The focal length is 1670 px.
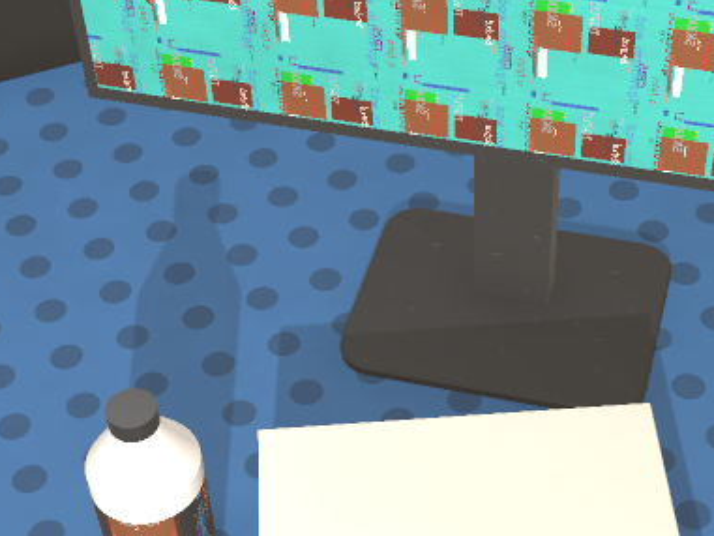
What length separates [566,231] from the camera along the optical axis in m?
1.265

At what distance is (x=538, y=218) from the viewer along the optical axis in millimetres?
1157

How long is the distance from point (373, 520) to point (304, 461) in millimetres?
63

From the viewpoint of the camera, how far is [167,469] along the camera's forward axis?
3.201 feet

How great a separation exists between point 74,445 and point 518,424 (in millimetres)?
314

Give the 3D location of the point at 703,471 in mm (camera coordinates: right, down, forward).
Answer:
(232, 136, 1111)

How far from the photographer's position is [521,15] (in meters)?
1.028

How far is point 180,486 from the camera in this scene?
98.0 cm

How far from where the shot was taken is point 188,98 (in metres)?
1.155

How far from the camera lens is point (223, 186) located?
1.334m

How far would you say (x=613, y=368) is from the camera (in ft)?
3.827

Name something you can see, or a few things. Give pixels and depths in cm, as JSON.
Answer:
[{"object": "monitor", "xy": [578, 49], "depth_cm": 103.4}, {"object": "bottle", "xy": [152, 506], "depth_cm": 97.5}]

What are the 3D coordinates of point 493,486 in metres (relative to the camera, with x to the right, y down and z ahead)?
(0.084, 0.133, 1.018)
